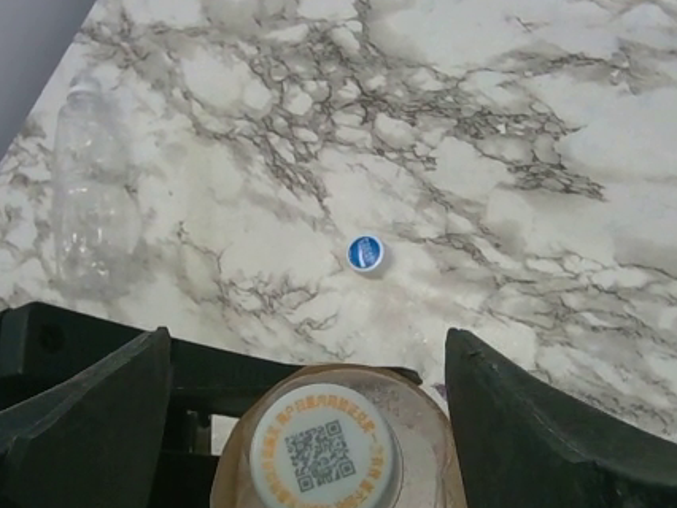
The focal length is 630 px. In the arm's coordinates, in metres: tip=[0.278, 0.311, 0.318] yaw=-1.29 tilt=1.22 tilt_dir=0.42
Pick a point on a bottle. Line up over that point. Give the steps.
Bottle: pixel (336, 477)
Spot straight below the gripper: (339, 363)
Error right in the picture: about 0.014 m
Error up in the picture: about -0.029 m
Picture right, in the arm's axes = (cos(yaw), sin(yaw)) = (cos(-1.29), sin(-1.29)) = (0.277, -0.961)
Picture up, in the arm's axes = (-sin(yaw), cos(yaw)) = (0.961, 0.277)
Move = error right * picture right + error up * picture up = 0.014 * (0.277, -0.961) + (-0.029) * (0.961, 0.277) = (-0.024, -0.021) m
New position = tip + move = (0.278, 0.311) + (-0.024, -0.021) = (0.254, 0.290) m
Length of the move = sqrt((-0.024)^2 + (-0.021)^2) = 0.032 m
Lined up to begin with (within 0.02 m)? 0.032 >= 0.02, so no
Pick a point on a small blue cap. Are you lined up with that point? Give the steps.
Small blue cap: pixel (364, 253)
Spot straight below the gripper: (339, 363)
Error right in the picture: about -0.071 m (as if seen from straight overhead; perspective puts the point's pixel right of the landing spot)
Error up in the picture: about 0.128 m
Picture right, in the arm's axes = (cos(yaw), sin(yaw)) = (cos(-1.29), sin(-1.29)) = (0.277, -0.961)
Picture up, in the arm's axes = (-sin(yaw), cos(yaw)) = (0.961, 0.277)
Move = error right * picture right + error up * picture up = -0.071 * (0.277, -0.961) + 0.128 * (0.961, 0.277) = (0.103, 0.104) m
New position = tip + move = (0.278, 0.311) + (0.103, 0.104) = (0.381, 0.415) m
Length of the move = sqrt(0.103^2 + 0.104^2) = 0.146 m
Lined up (within 0.02 m)? 0.146 >= 0.02, so no
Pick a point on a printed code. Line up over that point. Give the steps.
Printed code: pixel (318, 451)
Spot straight below the gripper: (339, 363)
Error right in the picture: about 0.011 m (as if seen from straight overhead; perspective puts the point's pixel left of the landing spot)
Error up in the picture: about -0.025 m
Picture right, in the arm's axes = (cos(yaw), sin(yaw)) = (cos(-1.29), sin(-1.29)) = (0.277, -0.961)
Picture up, in the arm's axes = (-sin(yaw), cos(yaw)) = (0.961, 0.277)
Move = error right * picture right + error up * picture up = 0.011 * (0.277, -0.961) + (-0.025) * (0.961, 0.277) = (-0.021, -0.017) m
New position = tip + move = (0.278, 0.311) + (-0.021, -0.017) = (0.257, 0.294) m
Length of the move = sqrt((-0.021)^2 + (-0.017)^2) = 0.027 m
Lined up to begin with (within 0.02 m)? 0.027 >= 0.02, so no
